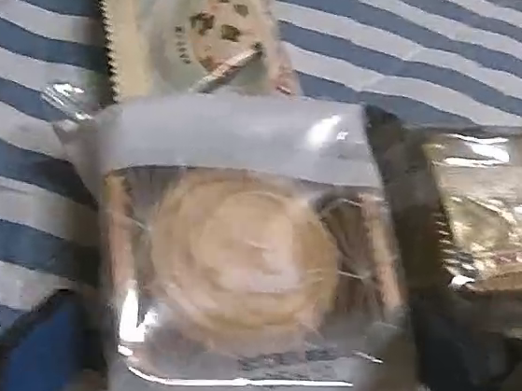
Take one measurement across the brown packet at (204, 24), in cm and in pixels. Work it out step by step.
Real span ≈ 4.9 cm
Edges: (105, 28), (275, 22)
Span in pixels = √((275 - 105)² + (28 - 22)²) = 170 px
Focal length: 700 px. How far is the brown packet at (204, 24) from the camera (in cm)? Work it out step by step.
Depth = focal length · real span / span in pixels = 700 · 4.9 / 170 = 20.2 cm
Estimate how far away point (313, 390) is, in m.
0.138
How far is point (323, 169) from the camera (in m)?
0.169
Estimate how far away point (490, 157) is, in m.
0.187
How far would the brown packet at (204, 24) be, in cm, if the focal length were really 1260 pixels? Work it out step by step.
Depth = focal length · real span / span in pixels = 1260 · 4.9 / 170 = 36.3 cm
